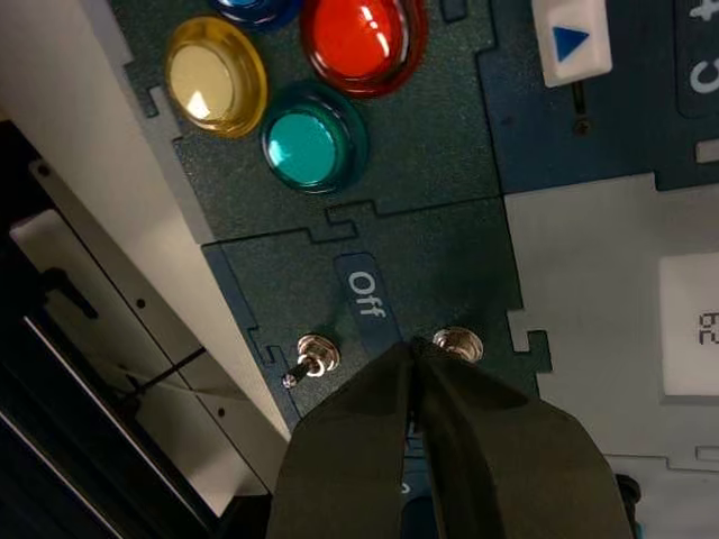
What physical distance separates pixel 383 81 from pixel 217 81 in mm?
47

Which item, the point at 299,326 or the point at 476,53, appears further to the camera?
the point at 299,326

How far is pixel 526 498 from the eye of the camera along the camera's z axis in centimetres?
6.8

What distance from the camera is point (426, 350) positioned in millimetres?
122

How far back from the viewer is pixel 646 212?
0.392 ft

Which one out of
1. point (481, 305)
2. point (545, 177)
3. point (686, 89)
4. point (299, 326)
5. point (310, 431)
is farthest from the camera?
point (299, 326)

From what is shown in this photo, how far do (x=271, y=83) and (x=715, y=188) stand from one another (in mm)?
119

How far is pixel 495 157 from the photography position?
0.126 m

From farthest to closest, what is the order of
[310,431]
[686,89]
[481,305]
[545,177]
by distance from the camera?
1. [481,305]
2. [545,177]
3. [686,89]
4. [310,431]

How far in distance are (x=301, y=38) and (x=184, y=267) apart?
21.7 cm

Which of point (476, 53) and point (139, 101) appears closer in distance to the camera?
point (476, 53)

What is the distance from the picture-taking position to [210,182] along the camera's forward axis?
16.1 centimetres

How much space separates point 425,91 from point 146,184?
8.57 inches

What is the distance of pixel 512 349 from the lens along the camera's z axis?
0.503 feet

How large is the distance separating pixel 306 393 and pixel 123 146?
186 millimetres

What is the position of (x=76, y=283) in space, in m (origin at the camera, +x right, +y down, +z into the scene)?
(-0.232, 0.012, 0.400)

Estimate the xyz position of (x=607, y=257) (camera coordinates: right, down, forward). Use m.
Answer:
(0.068, -0.003, 0.129)

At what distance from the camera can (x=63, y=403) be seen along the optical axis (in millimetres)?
364

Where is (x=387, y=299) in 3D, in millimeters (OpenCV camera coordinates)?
(9, 10, 160)

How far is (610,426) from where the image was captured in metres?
0.155

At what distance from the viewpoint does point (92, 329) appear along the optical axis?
0.409 metres

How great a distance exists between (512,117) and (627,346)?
77 millimetres
